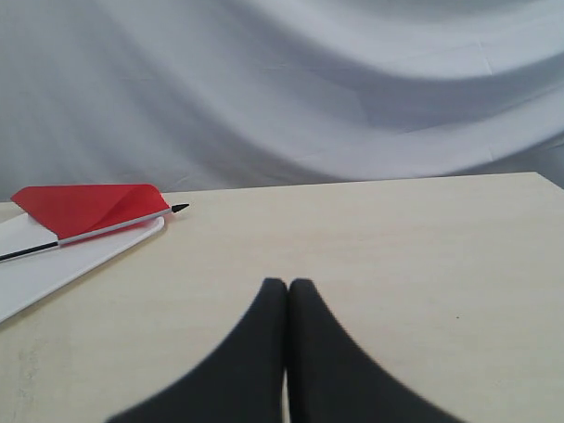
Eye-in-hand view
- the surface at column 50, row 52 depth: 100.8 centimeters
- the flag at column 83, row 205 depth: 59.4 centimeters
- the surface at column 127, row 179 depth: 117.3 centimeters
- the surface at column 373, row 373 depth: 7.5 centimeters
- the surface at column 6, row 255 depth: 53.4 centimeters
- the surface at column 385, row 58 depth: 111.1 centimeters
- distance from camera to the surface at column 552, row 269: 49.4 centimeters
